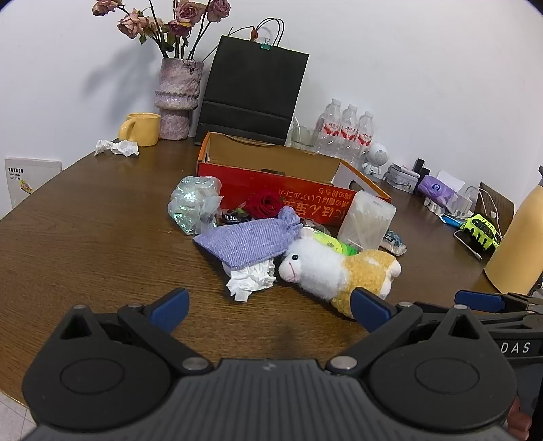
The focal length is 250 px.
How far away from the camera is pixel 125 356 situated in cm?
5.5

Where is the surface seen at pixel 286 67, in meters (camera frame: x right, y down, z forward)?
(0.046, -0.439, 0.597)

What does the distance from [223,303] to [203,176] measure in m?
0.19

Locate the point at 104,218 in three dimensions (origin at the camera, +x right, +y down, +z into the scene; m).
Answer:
(-0.221, -0.011, 0.285)

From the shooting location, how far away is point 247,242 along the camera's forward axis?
0.829ft

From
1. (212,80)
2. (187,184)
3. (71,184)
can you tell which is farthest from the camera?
(212,80)

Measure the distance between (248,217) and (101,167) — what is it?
1.087ft

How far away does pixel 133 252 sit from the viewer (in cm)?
25.0

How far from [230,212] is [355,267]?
205mm

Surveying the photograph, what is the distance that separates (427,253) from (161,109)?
767 millimetres

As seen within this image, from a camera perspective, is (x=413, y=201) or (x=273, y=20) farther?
(x=413, y=201)

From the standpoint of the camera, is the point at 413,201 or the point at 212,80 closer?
the point at 212,80

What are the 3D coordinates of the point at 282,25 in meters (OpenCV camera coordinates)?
(0.042, -0.636, 0.612)

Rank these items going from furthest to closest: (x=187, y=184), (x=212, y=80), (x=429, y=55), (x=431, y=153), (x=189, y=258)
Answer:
1. (x=431, y=153)
2. (x=429, y=55)
3. (x=212, y=80)
4. (x=187, y=184)
5. (x=189, y=258)

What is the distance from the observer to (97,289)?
19.3 centimetres

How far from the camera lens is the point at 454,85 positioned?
723 mm

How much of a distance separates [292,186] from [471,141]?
1088 mm

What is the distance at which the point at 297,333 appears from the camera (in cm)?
21.6

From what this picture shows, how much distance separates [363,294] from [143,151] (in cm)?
59.2

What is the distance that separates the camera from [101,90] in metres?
0.64

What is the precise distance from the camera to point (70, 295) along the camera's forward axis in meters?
0.17

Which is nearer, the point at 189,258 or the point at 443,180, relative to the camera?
the point at 189,258

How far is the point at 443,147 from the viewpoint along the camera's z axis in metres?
0.87
